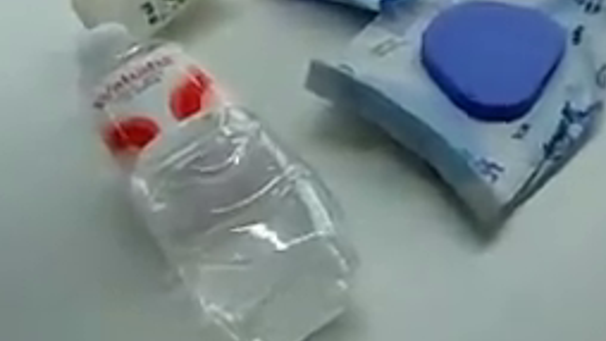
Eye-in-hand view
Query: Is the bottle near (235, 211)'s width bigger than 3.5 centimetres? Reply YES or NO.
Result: YES
